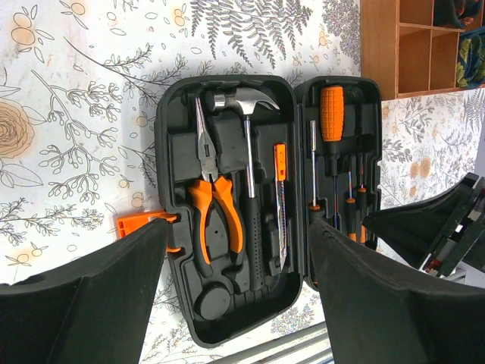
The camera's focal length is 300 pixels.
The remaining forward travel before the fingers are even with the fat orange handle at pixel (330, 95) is 8.2 inches.
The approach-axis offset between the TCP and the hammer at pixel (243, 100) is 6.0 inches.
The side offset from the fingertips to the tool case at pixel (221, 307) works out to 0.8 inches left.
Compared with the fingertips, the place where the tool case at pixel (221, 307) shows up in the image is lower.
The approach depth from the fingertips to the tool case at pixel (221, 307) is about 0.6 inches.
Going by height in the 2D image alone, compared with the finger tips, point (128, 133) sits higher.
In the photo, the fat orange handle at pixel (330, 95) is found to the right of the gripper.
